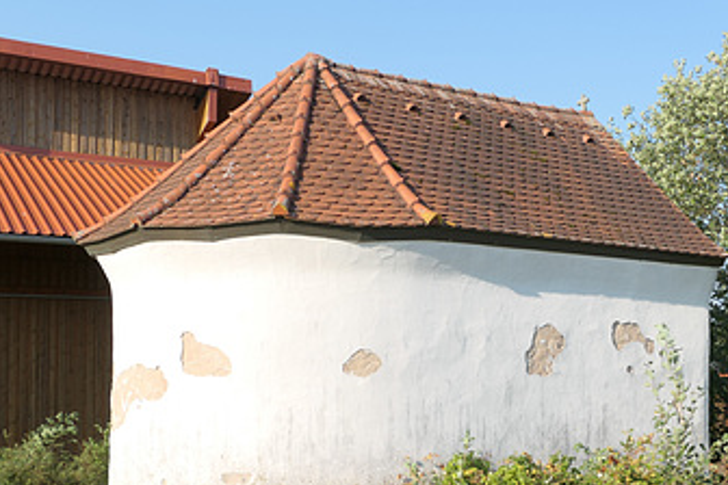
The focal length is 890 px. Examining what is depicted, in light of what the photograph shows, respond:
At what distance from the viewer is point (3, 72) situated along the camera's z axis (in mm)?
13607

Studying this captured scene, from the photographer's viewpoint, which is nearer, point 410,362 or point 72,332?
point 410,362

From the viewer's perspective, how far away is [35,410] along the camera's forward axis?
39.1 ft

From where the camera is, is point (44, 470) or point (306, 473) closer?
point (306, 473)

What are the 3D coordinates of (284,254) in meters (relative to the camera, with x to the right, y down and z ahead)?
(-0.67, 0.11, 7.79)

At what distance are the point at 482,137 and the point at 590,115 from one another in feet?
7.82

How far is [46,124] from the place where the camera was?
13.7 meters

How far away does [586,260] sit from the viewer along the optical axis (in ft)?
28.7

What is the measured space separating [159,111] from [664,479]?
34.8ft

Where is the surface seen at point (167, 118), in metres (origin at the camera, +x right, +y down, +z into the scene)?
(-3.05, -1.93, 14.62)

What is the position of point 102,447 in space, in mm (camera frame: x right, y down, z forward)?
(-3167, 2509, 11039)

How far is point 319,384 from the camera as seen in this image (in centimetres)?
763

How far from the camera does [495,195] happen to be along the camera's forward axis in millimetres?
9022

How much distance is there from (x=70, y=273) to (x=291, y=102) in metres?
4.51

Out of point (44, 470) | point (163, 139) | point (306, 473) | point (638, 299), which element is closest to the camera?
point (306, 473)

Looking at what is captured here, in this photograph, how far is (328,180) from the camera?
8.38 m

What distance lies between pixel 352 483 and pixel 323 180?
9.07ft

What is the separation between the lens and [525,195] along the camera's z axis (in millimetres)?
9290

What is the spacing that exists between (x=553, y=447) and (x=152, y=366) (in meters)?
3.83

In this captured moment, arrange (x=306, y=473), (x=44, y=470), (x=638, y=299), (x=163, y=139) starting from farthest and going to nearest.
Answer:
(x=163, y=139)
(x=44, y=470)
(x=638, y=299)
(x=306, y=473)

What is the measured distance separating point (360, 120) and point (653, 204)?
3.62m

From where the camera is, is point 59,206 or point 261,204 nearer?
point 261,204

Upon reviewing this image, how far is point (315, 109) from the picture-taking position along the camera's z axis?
9.48m
